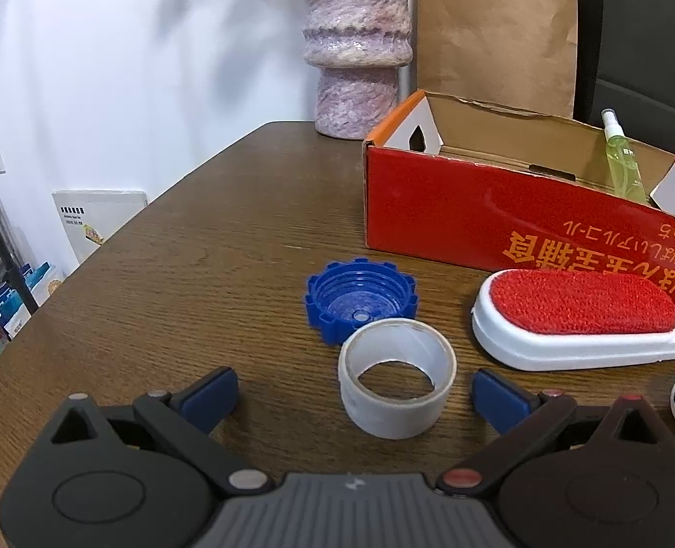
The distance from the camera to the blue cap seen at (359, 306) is 177 millimeters.
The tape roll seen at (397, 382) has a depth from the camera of 156 millimeters.
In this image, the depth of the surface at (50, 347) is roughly 173 millimeters.
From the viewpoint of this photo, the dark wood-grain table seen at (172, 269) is 229 millimeters away.
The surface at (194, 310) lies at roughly 199 millimeters from the camera.
